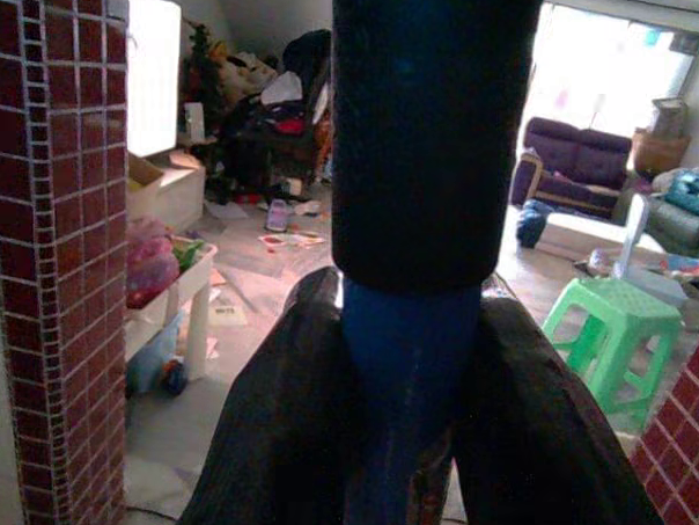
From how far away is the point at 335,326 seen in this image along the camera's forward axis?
0.072 m

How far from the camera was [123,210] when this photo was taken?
26.29 inches

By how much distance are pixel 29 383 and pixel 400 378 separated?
2.246 ft

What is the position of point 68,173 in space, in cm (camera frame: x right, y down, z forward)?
(-31.7, -10.1, 52.8)

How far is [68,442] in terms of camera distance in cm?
65.4

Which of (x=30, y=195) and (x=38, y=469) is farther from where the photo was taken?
(x=38, y=469)

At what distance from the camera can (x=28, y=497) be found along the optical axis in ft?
2.249

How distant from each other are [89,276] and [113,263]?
0.062m

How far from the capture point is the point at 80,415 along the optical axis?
0.670 meters

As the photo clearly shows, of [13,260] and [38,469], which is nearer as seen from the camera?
[13,260]

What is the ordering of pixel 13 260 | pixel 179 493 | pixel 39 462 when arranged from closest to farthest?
1. pixel 13 260
2. pixel 39 462
3. pixel 179 493

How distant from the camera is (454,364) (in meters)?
0.069

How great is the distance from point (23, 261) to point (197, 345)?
0.763 m

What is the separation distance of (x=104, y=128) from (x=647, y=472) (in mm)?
924

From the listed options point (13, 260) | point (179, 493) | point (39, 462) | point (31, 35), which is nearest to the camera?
point (31, 35)

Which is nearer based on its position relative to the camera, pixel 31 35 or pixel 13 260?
pixel 31 35

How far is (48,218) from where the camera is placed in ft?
1.692

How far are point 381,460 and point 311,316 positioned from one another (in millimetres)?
27

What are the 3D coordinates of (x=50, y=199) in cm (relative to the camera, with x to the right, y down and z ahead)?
(-32.6, -6.8, 51.0)

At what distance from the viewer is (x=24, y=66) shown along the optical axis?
1.465 ft

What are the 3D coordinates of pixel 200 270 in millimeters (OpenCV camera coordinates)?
(-356, 19, 1127)

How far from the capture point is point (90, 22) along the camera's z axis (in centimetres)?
50.9

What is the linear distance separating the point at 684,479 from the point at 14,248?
35.77 inches
